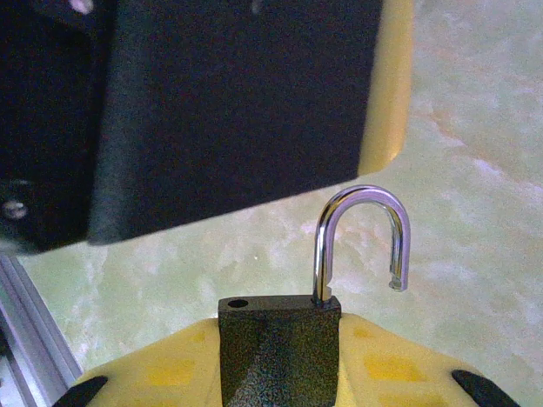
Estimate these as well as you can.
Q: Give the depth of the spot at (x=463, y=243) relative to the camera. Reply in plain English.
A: From the lens, the spot at (x=463, y=243) is about 0.162 m away.
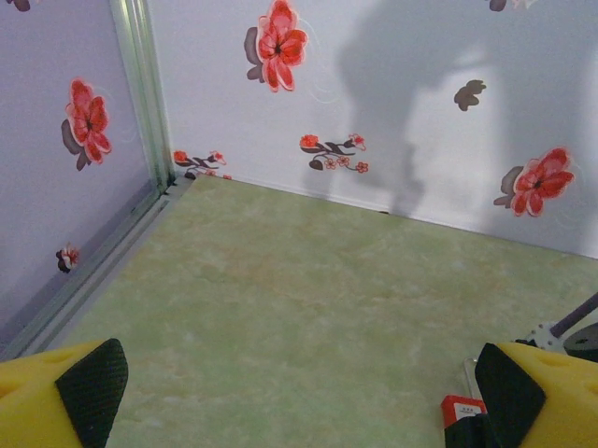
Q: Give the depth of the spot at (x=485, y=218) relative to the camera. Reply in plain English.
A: From the lens, the spot at (x=485, y=218) is about 0.593 m away.
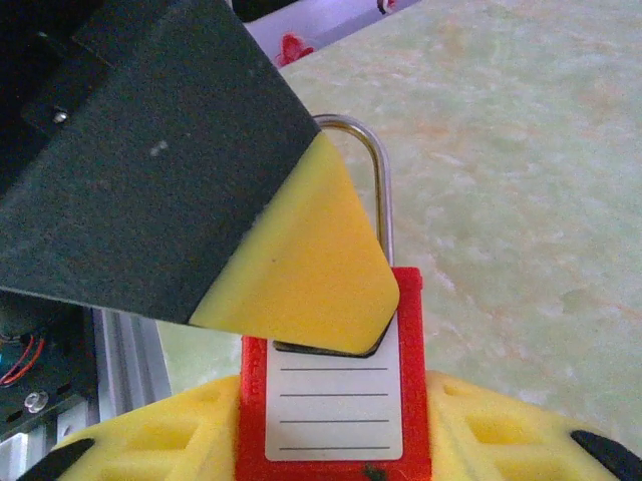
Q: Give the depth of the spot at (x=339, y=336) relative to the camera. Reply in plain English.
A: From the lens, the spot at (x=339, y=336) is about 0.071 m away.
